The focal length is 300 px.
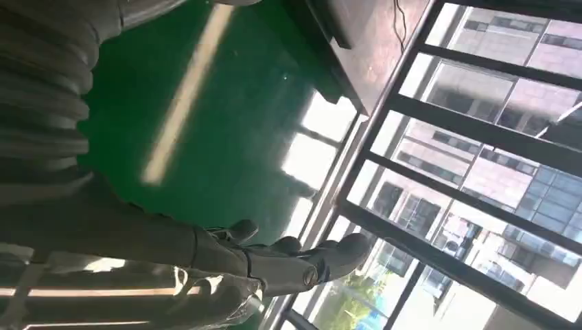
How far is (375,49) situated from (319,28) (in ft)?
0.79

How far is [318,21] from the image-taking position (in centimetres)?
46.1

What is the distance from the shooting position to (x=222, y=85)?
44.5 centimetres

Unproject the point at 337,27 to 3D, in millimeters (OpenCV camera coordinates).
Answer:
(72, -218, 462)

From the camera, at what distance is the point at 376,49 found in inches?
26.44

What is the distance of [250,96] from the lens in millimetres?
504

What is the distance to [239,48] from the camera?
1.444 feet

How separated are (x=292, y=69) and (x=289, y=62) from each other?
17 millimetres

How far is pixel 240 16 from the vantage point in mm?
417

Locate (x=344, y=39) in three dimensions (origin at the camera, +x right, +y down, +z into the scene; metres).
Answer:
(0.088, -0.210, 0.487)

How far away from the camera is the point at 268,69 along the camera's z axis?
0.51 m

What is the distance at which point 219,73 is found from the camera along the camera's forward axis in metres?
0.43

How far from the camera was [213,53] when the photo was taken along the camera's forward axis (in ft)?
1.33

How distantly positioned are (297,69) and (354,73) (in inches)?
5.34

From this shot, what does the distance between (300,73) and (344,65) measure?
8.8 cm

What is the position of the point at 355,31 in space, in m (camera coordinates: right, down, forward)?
(0.106, -0.224, 0.488)
